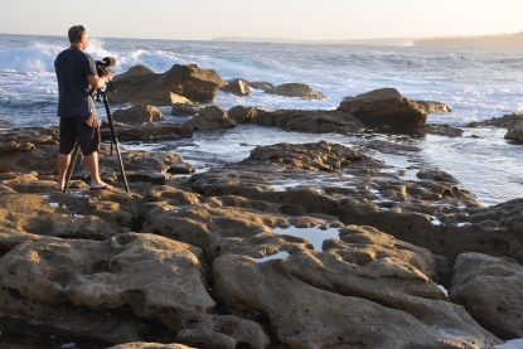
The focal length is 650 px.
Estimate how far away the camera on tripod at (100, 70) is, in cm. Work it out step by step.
Edges: (108, 56), (110, 92)
Real size ≈ 35.4 cm
Size in the image = sqrt((110 - 108)^2 + (92 - 56)^2) = 36 px
Depth = focal length * real size / size in the image = 650 * 35.4 / 36 = 639.2 cm
